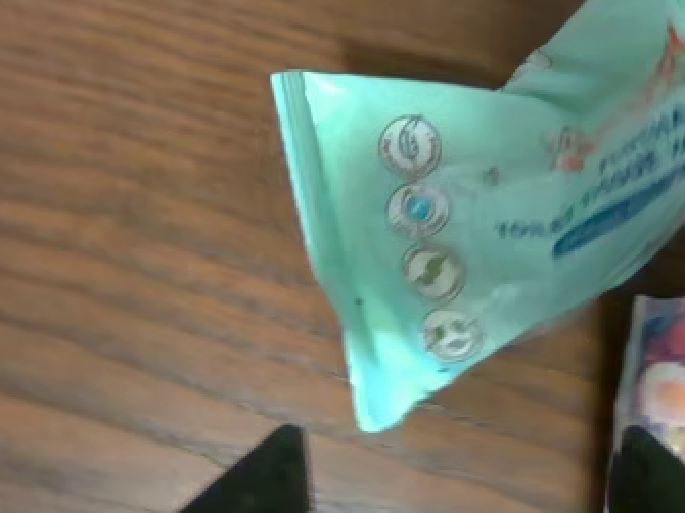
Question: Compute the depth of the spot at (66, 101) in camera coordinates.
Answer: ~7.3 in

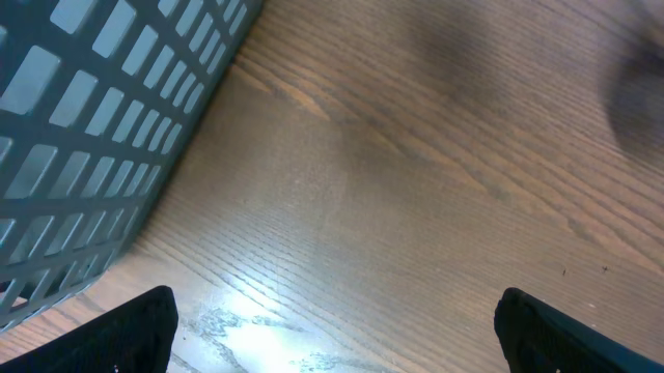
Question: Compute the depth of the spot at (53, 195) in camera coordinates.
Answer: ~6.5 in

